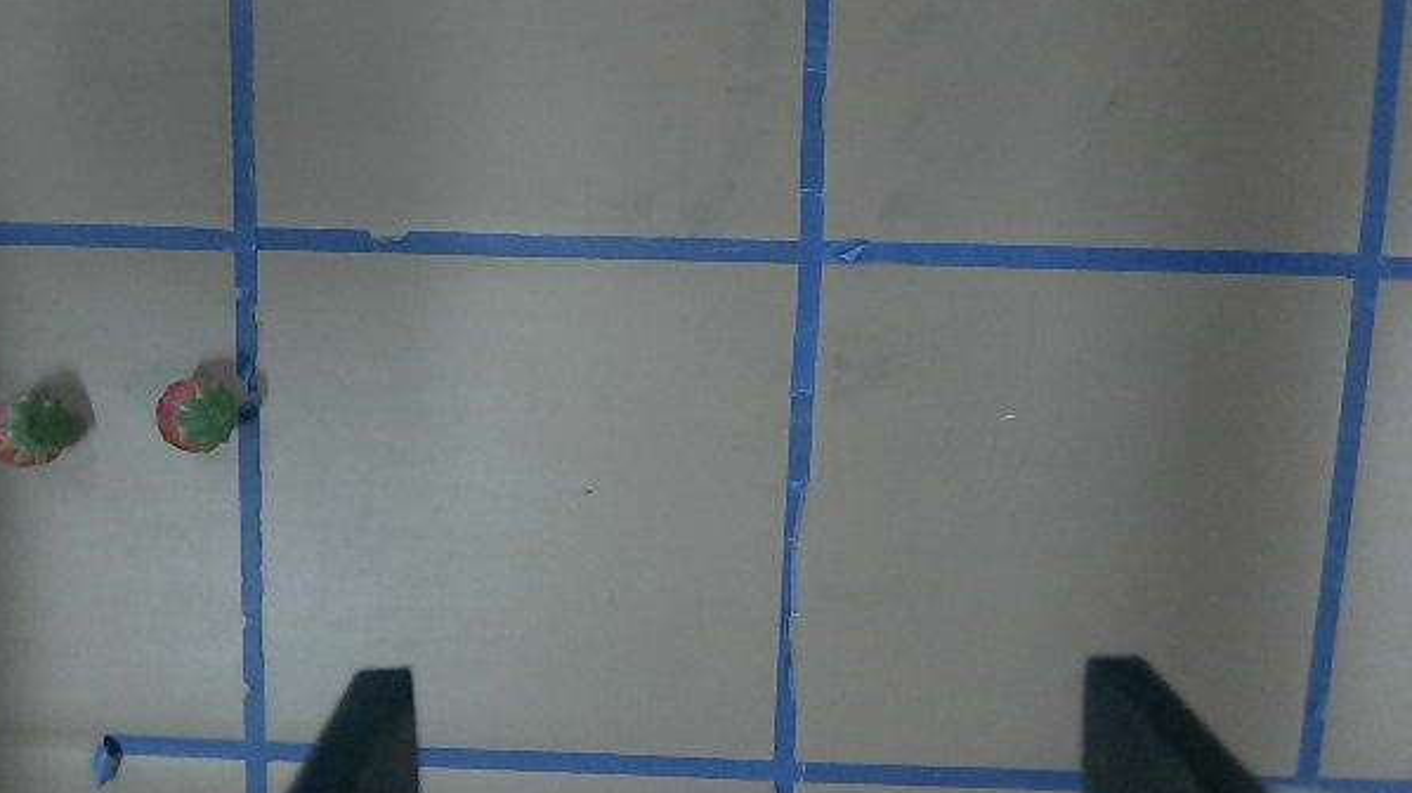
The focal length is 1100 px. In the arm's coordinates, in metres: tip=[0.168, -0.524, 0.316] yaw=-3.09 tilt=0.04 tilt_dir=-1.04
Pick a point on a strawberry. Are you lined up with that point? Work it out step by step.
Strawberry: at (197, 409)
Where the gripper would land: (710, 380)
Gap right in the picture ≈ -0.212 m
Gap up in the picture ≈ -0.003 m
Picture right, in the arm's axes = (cos(yaw), sin(yaw)) = (cos(-3.09), sin(-3.09)) = (-0.999, -0.052)
Picture up, in the arm's axes = (-sin(yaw), cos(yaw)) = (0.052, -0.999)
Move = gap right * picture right + gap up * picture up = -0.212 * (-0.999, -0.052) + (-0.003) * (0.052, -0.999) = (0.212, 0.014) m
Goal = tip + move = (0.168, -0.524) + (0.212, 0.014) = (0.380, -0.510) m
Distance to move = sqrt(0.212^2 + 0.014^2) = 0.212 m
Lined up (within 0.02 m)? 0.212 >= 0.02, so no
